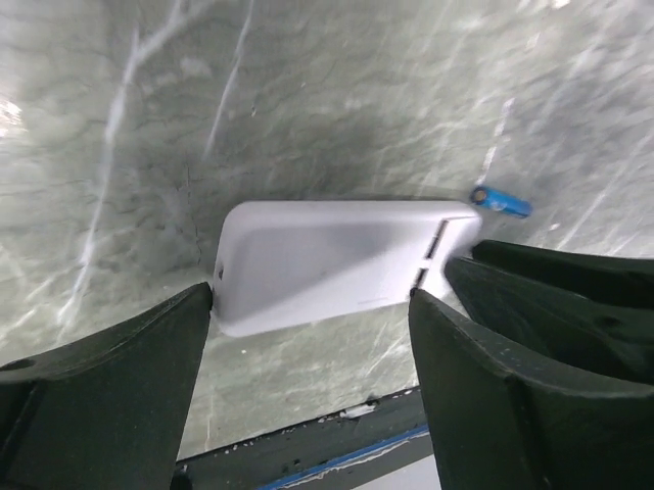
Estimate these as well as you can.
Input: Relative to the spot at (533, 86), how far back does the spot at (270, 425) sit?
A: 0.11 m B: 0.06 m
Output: B
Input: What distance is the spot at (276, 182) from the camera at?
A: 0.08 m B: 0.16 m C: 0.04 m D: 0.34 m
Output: B
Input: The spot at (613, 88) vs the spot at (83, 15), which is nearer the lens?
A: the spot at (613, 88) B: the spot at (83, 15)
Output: B
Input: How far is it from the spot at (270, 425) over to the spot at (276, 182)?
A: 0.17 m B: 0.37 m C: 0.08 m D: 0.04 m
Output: A
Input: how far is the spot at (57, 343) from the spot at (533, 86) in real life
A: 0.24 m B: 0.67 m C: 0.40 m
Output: A
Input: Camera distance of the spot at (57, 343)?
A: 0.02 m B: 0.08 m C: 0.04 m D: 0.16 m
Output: D
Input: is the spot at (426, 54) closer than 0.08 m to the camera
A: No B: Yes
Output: A
